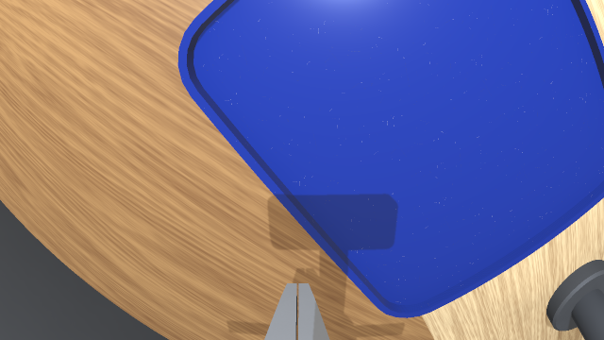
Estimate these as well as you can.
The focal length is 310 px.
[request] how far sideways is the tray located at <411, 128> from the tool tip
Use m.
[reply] Right by 0.069 metres
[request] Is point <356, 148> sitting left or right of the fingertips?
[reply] Right
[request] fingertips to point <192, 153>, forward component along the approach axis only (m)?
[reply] 0.067 metres
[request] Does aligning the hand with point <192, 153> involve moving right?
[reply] No
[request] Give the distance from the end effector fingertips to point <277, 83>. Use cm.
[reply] 12.3 centimetres
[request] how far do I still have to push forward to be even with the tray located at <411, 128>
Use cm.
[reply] 4.4 centimetres
